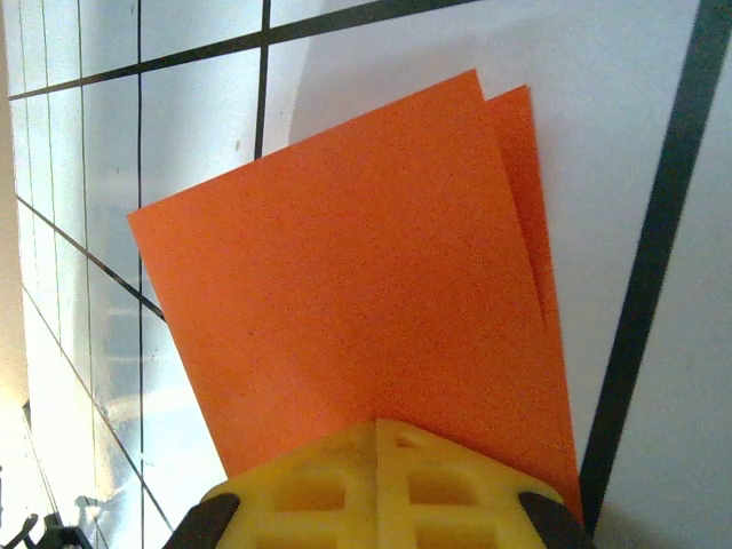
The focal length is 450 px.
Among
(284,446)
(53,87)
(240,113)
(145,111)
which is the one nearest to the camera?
(284,446)

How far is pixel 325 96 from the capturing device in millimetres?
103

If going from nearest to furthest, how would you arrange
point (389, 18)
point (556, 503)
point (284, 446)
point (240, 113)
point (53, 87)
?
point (556, 503), point (389, 18), point (284, 446), point (240, 113), point (53, 87)

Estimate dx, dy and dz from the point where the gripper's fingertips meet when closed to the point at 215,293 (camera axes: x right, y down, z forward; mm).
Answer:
(-37, -31, 13)

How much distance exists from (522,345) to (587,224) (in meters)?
0.02

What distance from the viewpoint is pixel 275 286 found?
0.313ft

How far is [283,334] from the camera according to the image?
0.321 feet

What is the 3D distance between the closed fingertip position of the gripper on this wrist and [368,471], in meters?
0.02

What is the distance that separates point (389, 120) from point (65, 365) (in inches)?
15.51

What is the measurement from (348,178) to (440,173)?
0.02m

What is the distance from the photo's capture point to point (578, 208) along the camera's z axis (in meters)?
0.07

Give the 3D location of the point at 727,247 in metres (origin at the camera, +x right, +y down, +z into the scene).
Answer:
(0.043, -0.004, 0.053)

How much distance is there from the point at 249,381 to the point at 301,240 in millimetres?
40

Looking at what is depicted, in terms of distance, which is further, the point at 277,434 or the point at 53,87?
the point at 53,87

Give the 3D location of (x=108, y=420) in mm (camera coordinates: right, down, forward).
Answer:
(-159, 87, 276)

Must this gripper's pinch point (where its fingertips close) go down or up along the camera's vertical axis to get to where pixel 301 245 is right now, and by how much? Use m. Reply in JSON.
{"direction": "up", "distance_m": 0.041}

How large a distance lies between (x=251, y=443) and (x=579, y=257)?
89 millimetres

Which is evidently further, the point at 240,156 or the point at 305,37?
the point at 240,156

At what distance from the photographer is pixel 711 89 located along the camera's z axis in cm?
5.3

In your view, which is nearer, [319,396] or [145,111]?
[319,396]

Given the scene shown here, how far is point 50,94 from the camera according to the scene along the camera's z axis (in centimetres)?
31.7

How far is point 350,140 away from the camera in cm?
7.8

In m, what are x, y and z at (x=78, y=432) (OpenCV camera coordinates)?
(-0.224, 0.119, 0.348)

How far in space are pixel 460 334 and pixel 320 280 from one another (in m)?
0.03

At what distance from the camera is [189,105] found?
0.15 m

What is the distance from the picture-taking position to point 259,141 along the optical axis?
0.12m

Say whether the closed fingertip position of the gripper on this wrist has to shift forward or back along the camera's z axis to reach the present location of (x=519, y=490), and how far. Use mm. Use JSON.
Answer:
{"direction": "back", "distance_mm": 30}
